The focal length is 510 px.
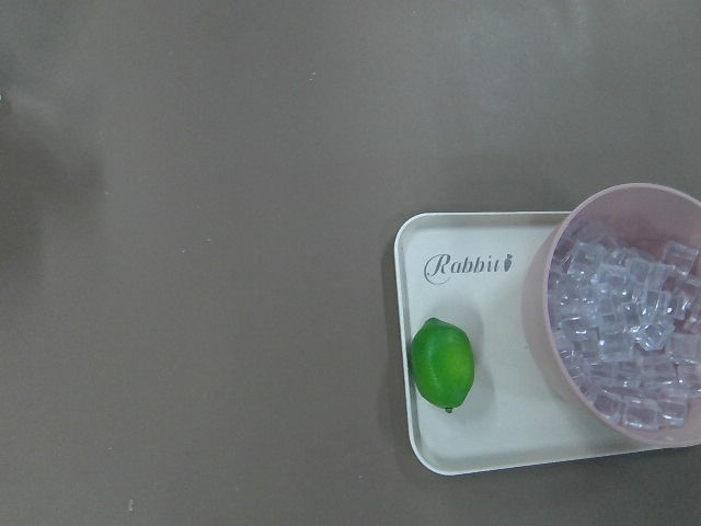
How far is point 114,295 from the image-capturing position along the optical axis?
40.1cm

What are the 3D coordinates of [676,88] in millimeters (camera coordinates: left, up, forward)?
(-355, 194, 554)

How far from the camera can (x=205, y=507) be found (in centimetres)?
38.3

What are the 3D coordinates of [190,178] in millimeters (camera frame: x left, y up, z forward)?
(136, 74, 431)

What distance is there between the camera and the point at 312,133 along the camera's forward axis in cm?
46.1

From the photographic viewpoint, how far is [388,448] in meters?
0.418

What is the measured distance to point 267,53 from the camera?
1.533 feet

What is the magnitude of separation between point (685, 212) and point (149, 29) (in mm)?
484

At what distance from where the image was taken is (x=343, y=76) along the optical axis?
0.478 metres

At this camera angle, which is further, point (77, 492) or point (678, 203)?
point (678, 203)

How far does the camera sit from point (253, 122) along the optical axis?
452mm

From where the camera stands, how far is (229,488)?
390 mm

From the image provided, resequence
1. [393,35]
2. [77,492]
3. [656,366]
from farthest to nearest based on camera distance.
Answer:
[393,35] → [656,366] → [77,492]

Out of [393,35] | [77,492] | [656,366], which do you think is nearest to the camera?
[77,492]

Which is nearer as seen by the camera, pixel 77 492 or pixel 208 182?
pixel 77 492

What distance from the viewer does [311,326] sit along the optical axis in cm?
42.6

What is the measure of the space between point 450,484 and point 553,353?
0.149 m

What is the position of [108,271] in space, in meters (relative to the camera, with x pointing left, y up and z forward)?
(0.192, -0.004, 0.404)

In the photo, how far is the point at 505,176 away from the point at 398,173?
0.352 ft

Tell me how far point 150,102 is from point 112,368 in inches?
8.83

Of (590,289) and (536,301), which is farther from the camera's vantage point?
(590,289)

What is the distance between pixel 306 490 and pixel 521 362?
0.215 meters

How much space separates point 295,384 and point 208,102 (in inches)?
10.02
